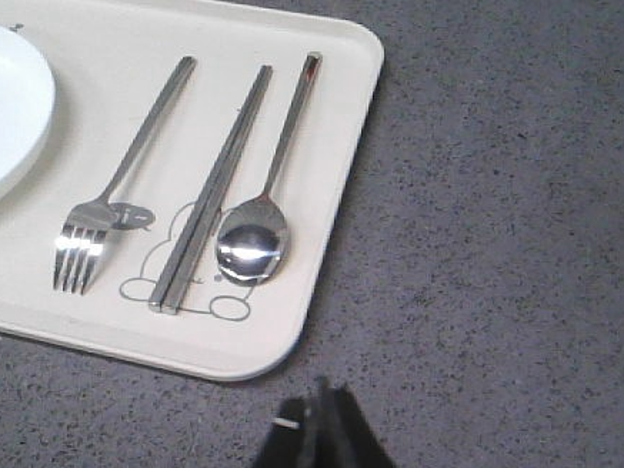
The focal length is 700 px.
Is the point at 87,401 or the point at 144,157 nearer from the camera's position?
the point at 87,401

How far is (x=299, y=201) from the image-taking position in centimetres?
38.8

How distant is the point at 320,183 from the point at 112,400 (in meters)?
0.162

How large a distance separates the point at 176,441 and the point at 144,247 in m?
0.110

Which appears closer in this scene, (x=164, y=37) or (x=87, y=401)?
(x=87, y=401)

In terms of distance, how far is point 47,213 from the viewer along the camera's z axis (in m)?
0.384

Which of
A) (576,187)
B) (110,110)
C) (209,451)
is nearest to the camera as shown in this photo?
(209,451)

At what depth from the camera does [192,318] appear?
0.342 meters

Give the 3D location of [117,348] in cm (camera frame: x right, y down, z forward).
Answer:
(-9.0, 5.3, 32.5)

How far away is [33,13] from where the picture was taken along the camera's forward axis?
1.626ft

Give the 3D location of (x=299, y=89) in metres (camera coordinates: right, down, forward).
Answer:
(-0.008, -0.090, 0.441)

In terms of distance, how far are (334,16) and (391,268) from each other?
0.711 feet

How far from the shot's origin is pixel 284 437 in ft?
0.313

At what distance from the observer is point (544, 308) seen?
34.4cm

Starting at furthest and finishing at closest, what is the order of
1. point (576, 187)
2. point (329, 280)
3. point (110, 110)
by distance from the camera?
point (110, 110) > point (576, 187) > point (329, 280)

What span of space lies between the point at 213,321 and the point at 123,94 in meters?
0.180

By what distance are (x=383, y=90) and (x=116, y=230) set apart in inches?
7.36

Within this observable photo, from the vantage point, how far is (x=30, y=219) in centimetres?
38.2

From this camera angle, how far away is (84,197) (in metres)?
0.392

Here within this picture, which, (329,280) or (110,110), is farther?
(110,110)

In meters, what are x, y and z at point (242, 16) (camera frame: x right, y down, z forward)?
(-0.047, -0.147, 0.481)

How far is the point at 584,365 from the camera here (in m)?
0.324

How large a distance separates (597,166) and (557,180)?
0.027 m
